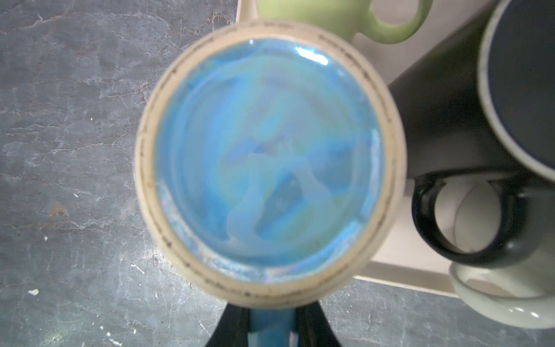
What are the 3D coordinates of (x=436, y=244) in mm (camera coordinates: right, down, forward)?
(104, 42, 123)

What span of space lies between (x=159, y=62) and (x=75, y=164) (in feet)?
0.413

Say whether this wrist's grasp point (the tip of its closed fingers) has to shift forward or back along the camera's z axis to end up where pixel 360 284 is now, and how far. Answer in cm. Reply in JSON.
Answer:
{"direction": "forward", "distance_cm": 7.5}

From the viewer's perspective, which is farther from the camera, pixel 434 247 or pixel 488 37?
pixel 434 247

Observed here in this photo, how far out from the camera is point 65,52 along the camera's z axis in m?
0.189

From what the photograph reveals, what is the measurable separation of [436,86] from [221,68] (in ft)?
0.311

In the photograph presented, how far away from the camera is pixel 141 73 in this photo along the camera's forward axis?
0.183 meters

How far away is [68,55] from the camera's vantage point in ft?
0.619

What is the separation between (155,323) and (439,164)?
0.261m

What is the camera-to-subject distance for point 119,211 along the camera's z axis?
0.188 metres

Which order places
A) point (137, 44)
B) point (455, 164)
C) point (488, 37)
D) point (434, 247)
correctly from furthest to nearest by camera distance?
point (137, 44)
point (434, 247)
point (455, 164)
point (488, 37)

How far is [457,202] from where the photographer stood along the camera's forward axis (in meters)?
0.161

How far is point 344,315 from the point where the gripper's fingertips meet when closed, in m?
0.120

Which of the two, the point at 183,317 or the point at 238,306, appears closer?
the point at 238,306

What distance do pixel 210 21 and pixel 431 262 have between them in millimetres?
275

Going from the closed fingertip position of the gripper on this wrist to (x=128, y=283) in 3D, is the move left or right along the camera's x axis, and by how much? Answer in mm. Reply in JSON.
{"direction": "left", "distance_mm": 140}

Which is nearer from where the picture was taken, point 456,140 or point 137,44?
point 456,140

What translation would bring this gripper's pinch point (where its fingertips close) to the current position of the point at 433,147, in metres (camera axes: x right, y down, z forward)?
(0.083, -0.063, 0.005)

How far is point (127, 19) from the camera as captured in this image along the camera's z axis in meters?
0.183

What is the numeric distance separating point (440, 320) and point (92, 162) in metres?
0.345

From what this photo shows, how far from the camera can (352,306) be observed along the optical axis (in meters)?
0.171

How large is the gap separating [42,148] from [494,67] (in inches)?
13.12

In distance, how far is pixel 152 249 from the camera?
18.5 centimetres

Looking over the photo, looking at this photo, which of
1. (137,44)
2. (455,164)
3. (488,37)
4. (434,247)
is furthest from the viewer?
(137,44)

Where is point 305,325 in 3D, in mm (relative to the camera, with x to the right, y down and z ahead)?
(11, 47, 64)

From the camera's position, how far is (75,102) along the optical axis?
0.189 meters

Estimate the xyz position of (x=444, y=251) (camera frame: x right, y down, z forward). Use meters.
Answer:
(0.102, 0.043, 0.114)
